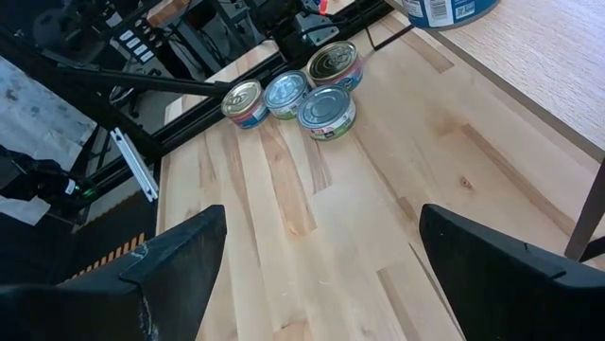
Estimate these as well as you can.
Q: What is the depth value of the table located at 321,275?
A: 13.7 in
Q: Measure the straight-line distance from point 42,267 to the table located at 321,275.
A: 99.4 in
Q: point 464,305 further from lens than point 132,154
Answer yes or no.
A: no
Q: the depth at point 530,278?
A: 2.5 in
